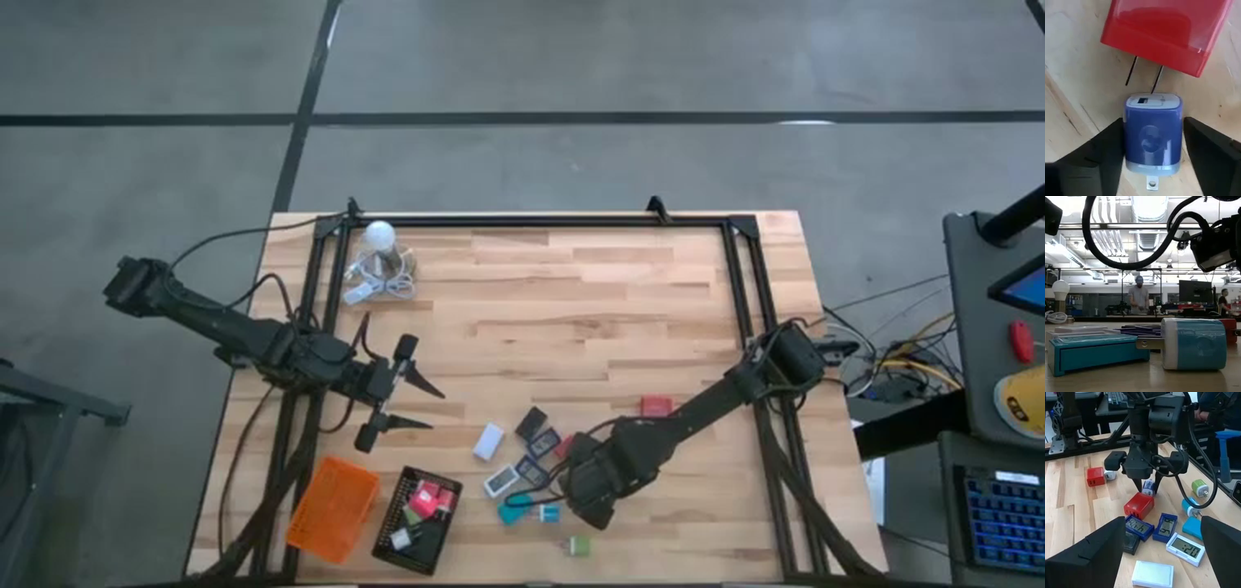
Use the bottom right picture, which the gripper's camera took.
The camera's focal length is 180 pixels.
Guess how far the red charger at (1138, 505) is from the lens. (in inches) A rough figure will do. 15
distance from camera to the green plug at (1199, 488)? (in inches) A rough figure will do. 16
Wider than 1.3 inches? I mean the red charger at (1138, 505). yes
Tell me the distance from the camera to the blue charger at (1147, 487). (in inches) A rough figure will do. 17
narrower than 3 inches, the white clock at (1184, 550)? yes
